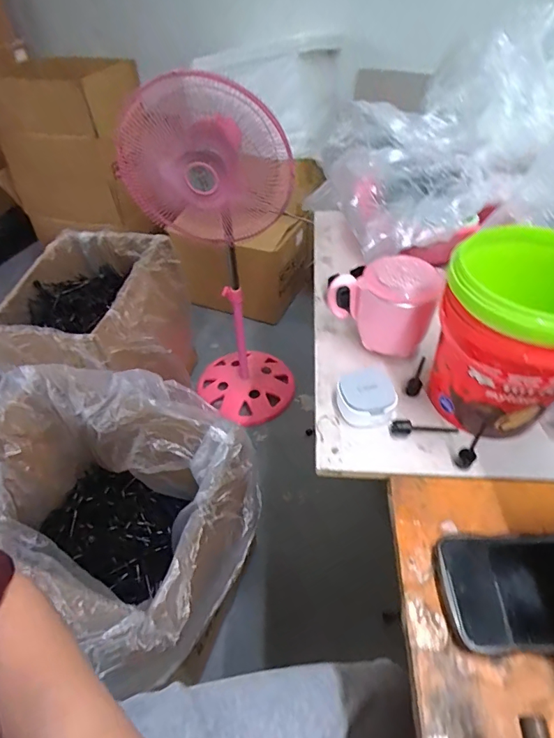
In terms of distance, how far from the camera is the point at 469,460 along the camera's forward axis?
39.6 cm

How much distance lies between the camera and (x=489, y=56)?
1.970 feet

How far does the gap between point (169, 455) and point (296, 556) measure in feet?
1.799

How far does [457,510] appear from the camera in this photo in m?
0.371

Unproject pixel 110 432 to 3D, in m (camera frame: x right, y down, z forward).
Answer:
(-0.284, 0.108, 0.760)

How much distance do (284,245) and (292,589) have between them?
1026mm

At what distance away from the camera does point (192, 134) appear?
0.993 m

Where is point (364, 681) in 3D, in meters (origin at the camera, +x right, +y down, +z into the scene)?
(0.087, 0.313, 0.445)

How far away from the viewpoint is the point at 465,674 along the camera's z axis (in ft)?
0.950

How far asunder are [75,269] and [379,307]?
1020 millimetres

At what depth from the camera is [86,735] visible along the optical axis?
19.2 cm

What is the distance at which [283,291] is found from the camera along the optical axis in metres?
1.548

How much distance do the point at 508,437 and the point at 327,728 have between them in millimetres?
310

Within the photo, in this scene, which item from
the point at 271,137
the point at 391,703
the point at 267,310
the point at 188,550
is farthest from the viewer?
the point at 267,310

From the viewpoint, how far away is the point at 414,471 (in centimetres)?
39.9

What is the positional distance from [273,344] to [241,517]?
38.21 inches

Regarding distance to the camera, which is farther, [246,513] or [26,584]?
[246,513]

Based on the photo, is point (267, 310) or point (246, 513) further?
point (267, 310)

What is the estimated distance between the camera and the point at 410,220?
0.488 metres

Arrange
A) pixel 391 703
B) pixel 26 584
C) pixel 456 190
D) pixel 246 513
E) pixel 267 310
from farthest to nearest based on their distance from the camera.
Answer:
1. pixel 267 310
2. pixel 246 513
3. pixel 456 190
4. pixel 391 703
5. pixel 26 584

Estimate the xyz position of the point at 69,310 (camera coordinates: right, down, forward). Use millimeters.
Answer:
(-529, -150, 1135)

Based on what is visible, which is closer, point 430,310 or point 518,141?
point 430,310

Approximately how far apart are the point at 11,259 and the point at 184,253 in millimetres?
1205
